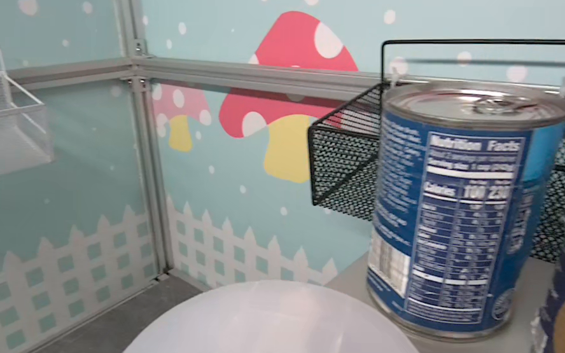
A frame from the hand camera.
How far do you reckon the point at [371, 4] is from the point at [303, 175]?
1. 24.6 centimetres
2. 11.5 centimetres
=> 1
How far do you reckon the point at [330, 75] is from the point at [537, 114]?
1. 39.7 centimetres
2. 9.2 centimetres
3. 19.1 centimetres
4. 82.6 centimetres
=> 1
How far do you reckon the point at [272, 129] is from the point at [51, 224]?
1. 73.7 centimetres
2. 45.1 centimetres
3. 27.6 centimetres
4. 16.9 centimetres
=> 2
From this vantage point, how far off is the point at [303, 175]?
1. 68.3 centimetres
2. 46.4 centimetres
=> 1
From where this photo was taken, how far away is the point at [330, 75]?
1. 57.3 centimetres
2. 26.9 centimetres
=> 1
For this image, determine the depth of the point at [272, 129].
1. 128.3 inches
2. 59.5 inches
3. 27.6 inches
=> 3
